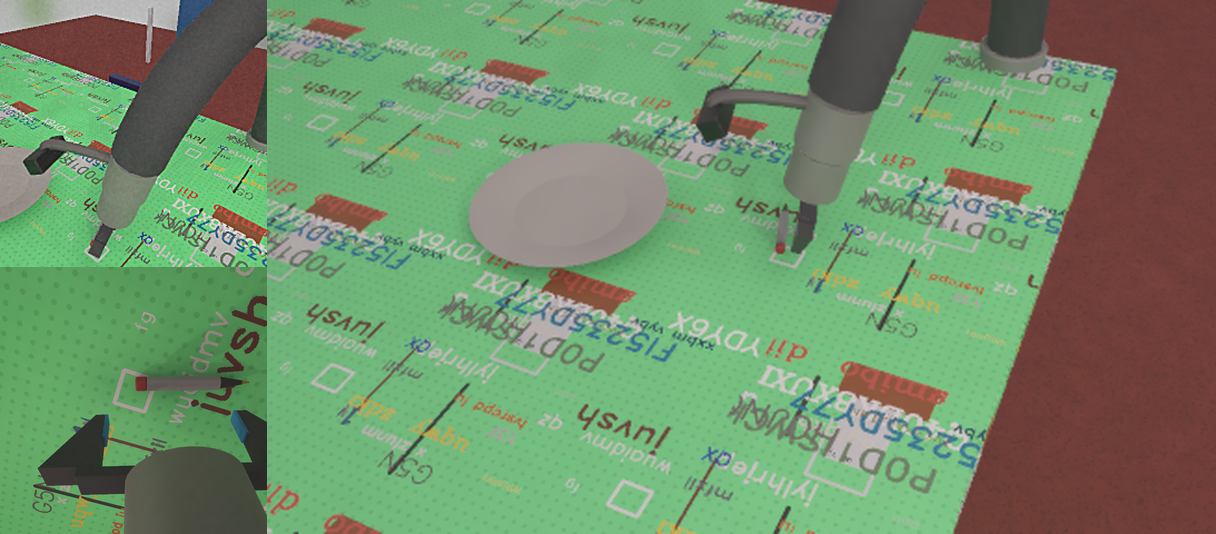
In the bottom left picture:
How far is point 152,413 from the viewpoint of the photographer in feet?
0.600

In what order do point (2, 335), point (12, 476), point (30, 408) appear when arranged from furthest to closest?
point (12, 476)
point (30, 408)
point (2, 335)

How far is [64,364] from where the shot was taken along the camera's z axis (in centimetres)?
16.9

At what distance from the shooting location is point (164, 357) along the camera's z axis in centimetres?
16.4

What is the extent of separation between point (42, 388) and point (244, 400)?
0.163 meters

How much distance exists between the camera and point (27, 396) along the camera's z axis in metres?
0.180

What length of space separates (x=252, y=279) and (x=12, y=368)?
0.183 metres

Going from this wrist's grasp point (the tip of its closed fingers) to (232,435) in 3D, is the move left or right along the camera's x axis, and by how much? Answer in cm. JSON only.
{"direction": "right", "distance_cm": 6.0}

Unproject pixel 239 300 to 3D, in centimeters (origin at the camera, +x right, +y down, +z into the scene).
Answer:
(7.1, -6.7, 14.7)

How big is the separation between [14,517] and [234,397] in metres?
0.257

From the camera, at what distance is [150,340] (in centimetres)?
15.9

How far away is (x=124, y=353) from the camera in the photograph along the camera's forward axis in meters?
0.164

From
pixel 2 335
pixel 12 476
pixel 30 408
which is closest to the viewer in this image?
pixel 2 335

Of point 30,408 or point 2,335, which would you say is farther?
point 30,408

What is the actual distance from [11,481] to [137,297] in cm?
20.8

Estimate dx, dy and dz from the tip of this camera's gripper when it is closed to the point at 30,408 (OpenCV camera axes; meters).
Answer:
(-0.113, -0.005, 0.031)

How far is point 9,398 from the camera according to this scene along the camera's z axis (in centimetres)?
18.2

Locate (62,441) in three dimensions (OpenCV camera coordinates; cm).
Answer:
(-6.4, 3.7, 19.7)

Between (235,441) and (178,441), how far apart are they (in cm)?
5.0

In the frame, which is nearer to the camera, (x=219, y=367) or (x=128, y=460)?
(x=219, y=367)

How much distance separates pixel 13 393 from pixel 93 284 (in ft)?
0.352

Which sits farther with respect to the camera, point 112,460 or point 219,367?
point 112,460

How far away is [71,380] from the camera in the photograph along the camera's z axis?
0.174 meters

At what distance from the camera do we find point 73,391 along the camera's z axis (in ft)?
0.582

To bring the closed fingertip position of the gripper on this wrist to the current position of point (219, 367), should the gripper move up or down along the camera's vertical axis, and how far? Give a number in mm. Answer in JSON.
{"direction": "up", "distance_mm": 37}

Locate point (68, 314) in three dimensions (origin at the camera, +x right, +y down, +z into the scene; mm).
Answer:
(-46, -61, 154)

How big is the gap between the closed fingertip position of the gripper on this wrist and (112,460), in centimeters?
8.0
